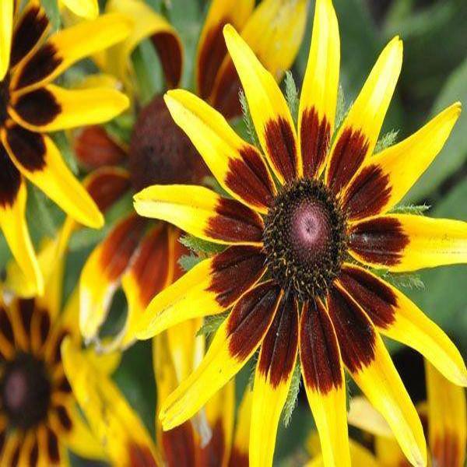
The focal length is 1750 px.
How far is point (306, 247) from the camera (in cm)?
28.5
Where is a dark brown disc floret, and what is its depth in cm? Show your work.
Location: (305, 238)
Endpoints: (303, 300), (305, 179)
Size in pixels = sqrt((305 - 303)**2 + (300 - 179)**2) = 121 px
Actual size ~ 2.0 cm
Distance from the camera = focal length * actual size / size in pixels = 1750 * 2.0 / 121 = 28.9 cm
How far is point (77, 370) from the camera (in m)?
0.328
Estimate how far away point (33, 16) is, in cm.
30.6
